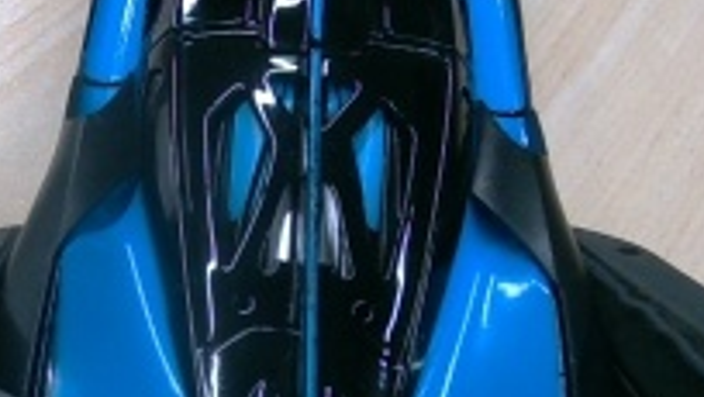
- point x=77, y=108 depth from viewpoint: 83 millimetres
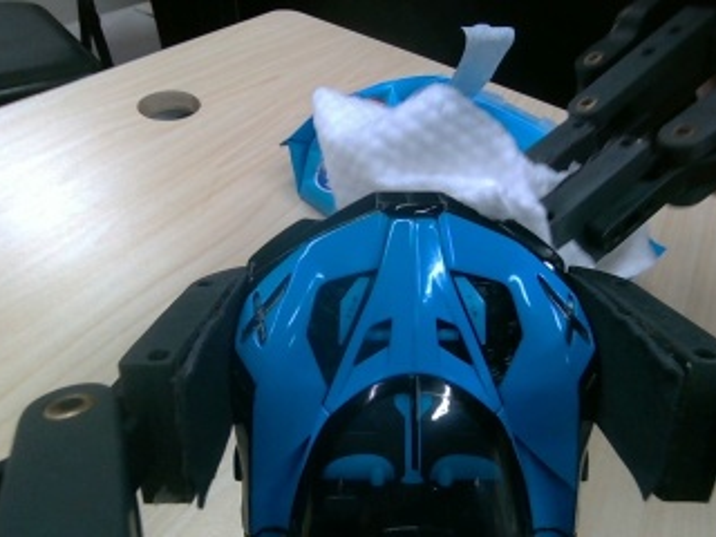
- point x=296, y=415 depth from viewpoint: 77 millimetres
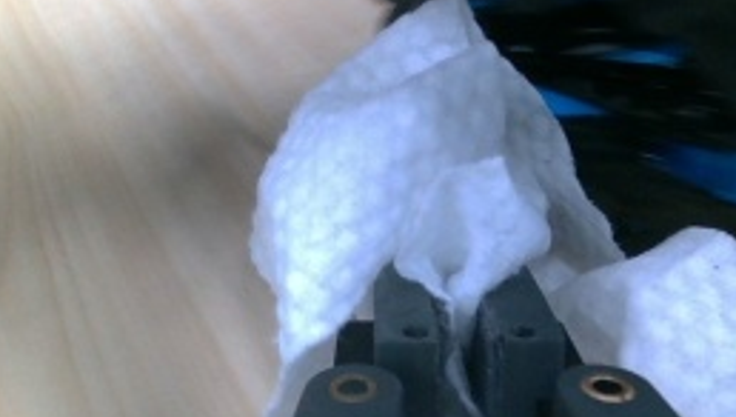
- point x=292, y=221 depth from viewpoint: 77 millimetres
